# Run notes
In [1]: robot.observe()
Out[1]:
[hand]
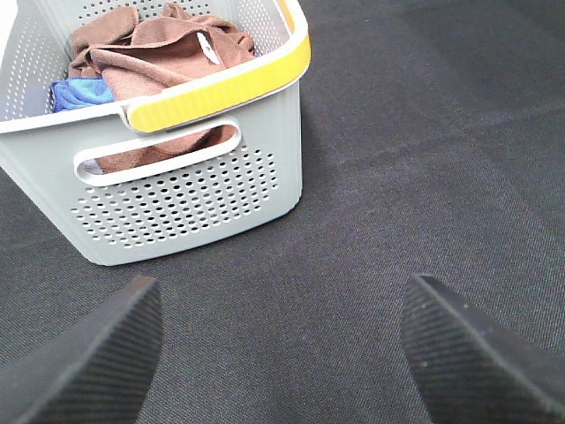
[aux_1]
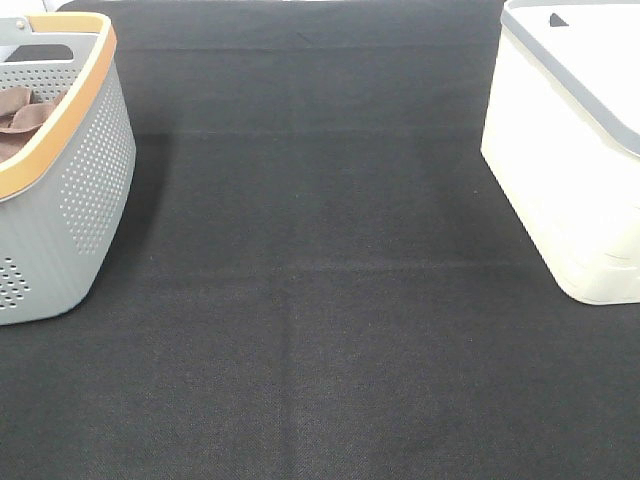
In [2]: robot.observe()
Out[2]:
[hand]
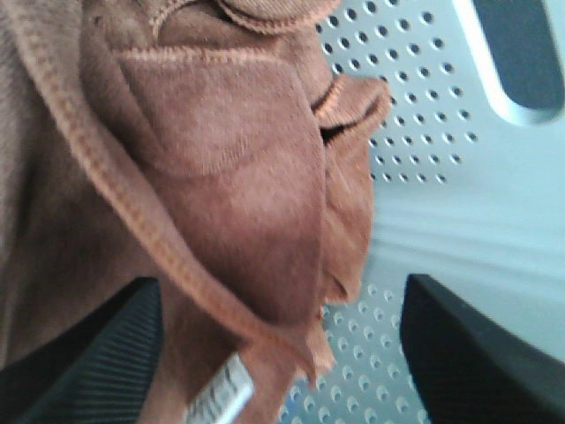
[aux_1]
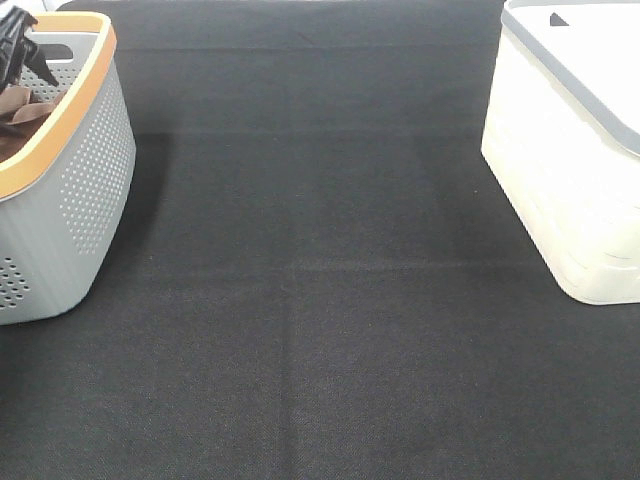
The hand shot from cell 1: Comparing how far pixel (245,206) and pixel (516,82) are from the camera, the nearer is pixel (245,206).
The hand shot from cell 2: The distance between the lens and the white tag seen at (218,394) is 14 centimetres.
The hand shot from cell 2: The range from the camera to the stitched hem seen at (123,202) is 12 centimetres.
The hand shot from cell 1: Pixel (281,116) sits 34 centimetres from the camera.
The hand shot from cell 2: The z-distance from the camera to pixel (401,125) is 20 centimetres.
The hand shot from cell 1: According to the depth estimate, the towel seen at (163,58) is 52 centimetres from the camera.
